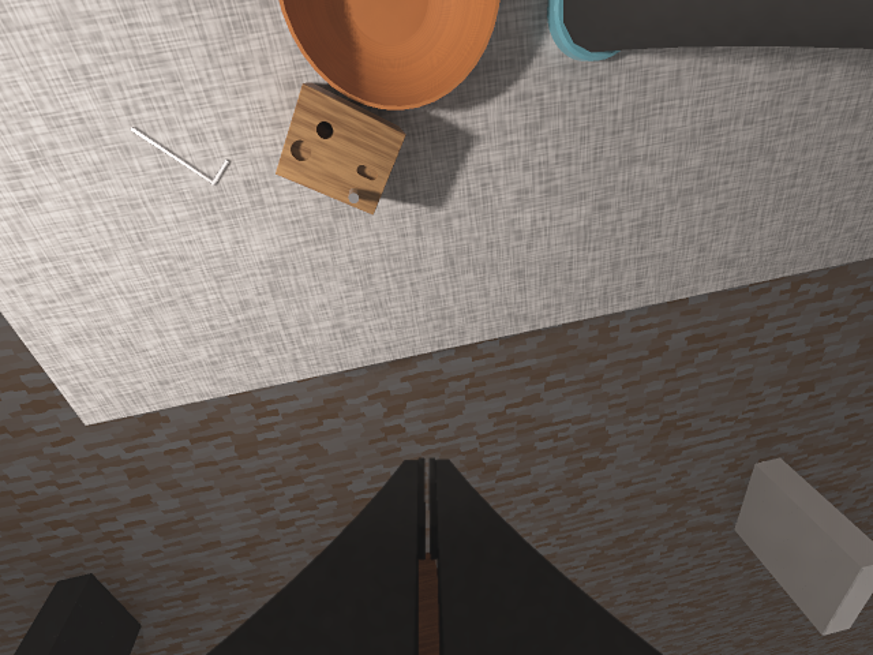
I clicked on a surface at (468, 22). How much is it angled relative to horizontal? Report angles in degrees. roughly 54°
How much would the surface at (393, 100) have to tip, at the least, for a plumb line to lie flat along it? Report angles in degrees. roughly 25°
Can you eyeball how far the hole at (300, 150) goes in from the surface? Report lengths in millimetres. roughly 7 millimeters
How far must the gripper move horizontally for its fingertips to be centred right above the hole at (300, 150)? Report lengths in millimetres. roughly 61 millimeters
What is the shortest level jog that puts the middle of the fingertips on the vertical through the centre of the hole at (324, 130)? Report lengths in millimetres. roughly 49 millimeters
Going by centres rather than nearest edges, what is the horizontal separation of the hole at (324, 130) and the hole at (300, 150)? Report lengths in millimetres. roughly 26 millimeters
